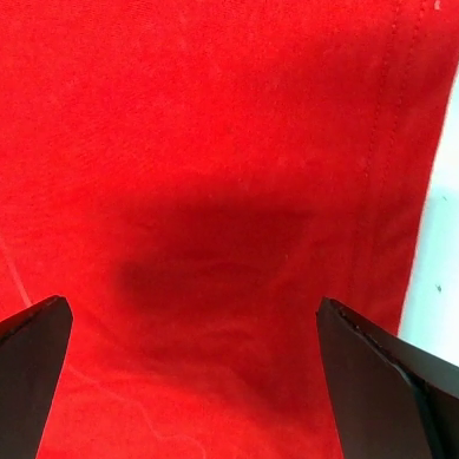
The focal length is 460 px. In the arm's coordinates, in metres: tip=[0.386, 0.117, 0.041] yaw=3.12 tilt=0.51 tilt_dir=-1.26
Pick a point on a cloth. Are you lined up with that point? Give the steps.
Cloth: at (190, 152)
Where the gripper would land: (209, 273)
Gap right in the image ≈ -0.007 m
Gap up in the image ≈ 0.045 m
Image right, in the arm's axes = (cos(yaw), sin(yaw)) = (cos(3.12), sin(3.12)) = (-1.000, 0.022)
Image up, in the arm's axes = (-sin(yaw), cos(yaw)) = (-0.022, -1.000)
Move = gap right · image right + gap up · image up = -0.007 · (-1.000, 0.022) + 0.045 · (-0.022, -1.000) = (0.006, -0.045) m
Goal = tip + move = (0.386, 0.117) + (0.006, -0.045) = (0.392, 0.072) m
Distance to move = √(0.006² + (-0.045)²) = 0.045 m
Lined up (within 0.02 m)? 0.045 ≥ 0.02, so no
